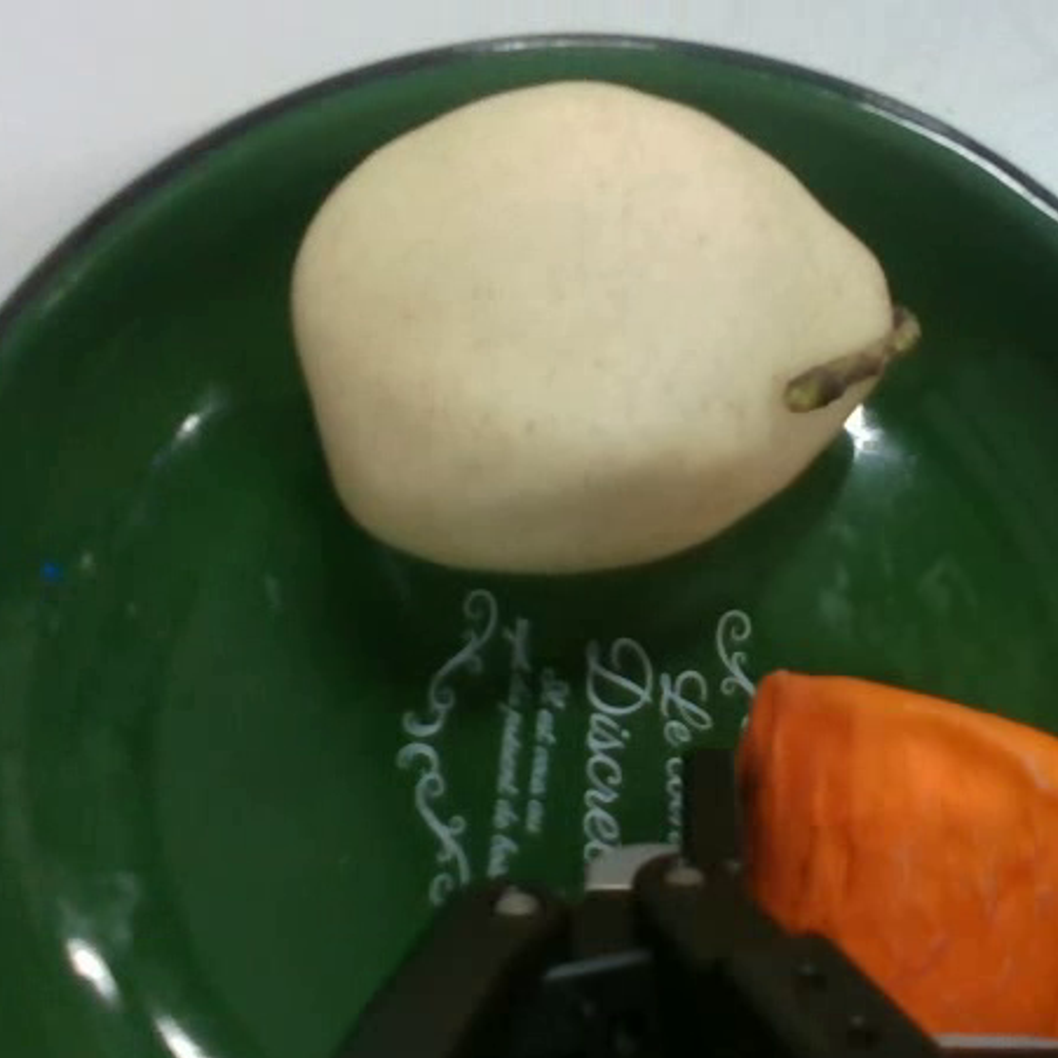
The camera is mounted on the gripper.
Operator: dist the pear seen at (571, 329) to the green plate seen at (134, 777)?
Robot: Estimated: 0.111 meters.
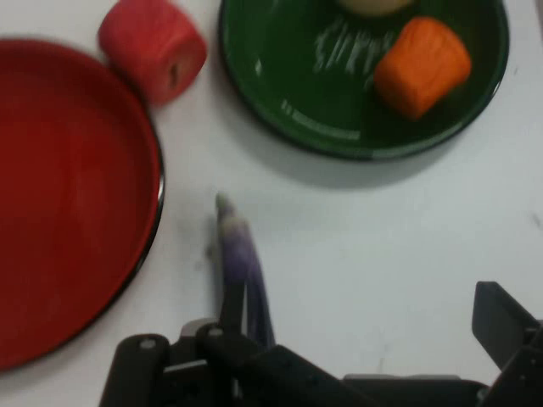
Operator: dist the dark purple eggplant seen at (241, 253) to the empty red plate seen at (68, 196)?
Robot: Estimated: 0.147 meters.
